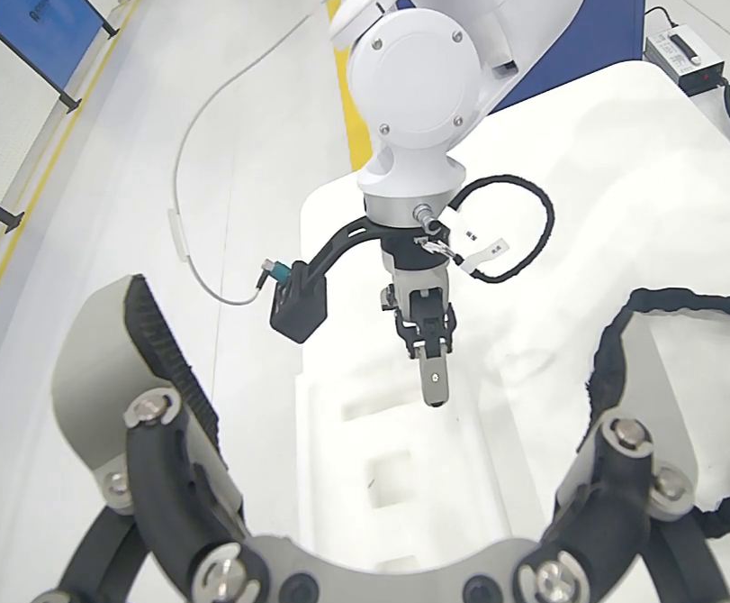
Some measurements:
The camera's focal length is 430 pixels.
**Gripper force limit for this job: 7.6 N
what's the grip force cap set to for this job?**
7.6 N

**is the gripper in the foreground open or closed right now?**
It's open, with its two fingers spread wide apart.

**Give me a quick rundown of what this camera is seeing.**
The view looks past the camera's own gripper fingers at a white robot arm reaching over a white surface with rectangular recesses. A black bracket and cables are attached near the end of that arm. The floor is pale with yellow markings, and a blue panel is visible in the top left.

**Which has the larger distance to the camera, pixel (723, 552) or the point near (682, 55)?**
point near (682, 55)

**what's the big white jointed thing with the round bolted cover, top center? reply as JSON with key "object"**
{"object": "robot arm"}

